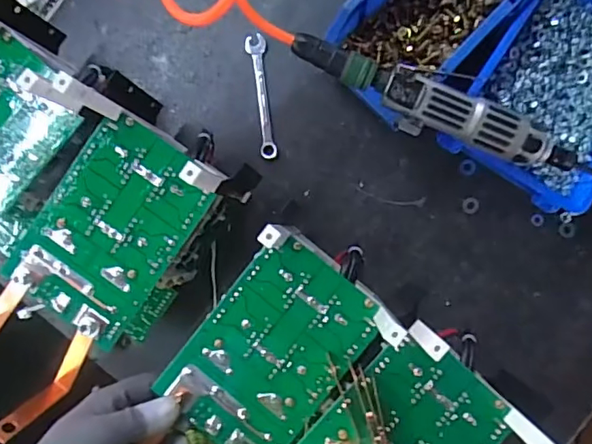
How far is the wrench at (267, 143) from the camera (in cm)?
55.3
